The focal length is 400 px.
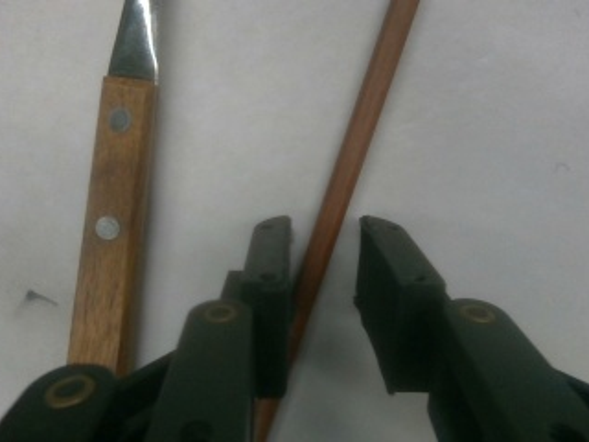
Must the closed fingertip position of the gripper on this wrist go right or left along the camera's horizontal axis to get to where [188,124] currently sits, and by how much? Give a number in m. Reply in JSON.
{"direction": "left", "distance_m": 0.036}

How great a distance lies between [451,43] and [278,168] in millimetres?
57

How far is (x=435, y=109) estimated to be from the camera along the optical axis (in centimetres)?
10.8

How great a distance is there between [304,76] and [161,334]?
3.21 inches

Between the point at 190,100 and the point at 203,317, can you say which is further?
the point at 190,100

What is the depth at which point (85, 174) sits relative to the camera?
0.360 feet

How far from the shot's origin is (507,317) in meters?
0.067

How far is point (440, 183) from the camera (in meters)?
0.109

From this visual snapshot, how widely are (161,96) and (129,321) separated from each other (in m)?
0.061

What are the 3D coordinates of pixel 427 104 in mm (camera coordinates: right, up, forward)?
(36, 32, 108)

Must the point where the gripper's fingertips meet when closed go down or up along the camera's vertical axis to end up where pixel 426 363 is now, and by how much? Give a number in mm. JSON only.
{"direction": "down", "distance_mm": 19}

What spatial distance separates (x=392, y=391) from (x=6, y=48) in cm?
13.1

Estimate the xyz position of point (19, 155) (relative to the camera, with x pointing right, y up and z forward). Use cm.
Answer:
(-7.7, 1.8, 11.0)

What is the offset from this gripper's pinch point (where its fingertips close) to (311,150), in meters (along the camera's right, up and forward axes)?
(-0.002, 0.026, -0.003)

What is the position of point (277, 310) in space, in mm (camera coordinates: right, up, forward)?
(-3, -16, 70)

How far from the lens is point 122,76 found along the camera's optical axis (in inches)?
3.92

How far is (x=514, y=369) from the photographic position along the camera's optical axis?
0.182 ft

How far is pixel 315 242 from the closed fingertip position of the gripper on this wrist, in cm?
0.3

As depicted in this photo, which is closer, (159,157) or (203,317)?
(203,317)

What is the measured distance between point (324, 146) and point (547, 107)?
0.199 feet

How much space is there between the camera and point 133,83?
0.321ft

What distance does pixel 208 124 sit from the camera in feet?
0.358

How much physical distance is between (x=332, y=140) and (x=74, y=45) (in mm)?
76

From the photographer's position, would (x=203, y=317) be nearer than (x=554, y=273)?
Yes

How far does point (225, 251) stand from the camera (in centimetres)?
11.0
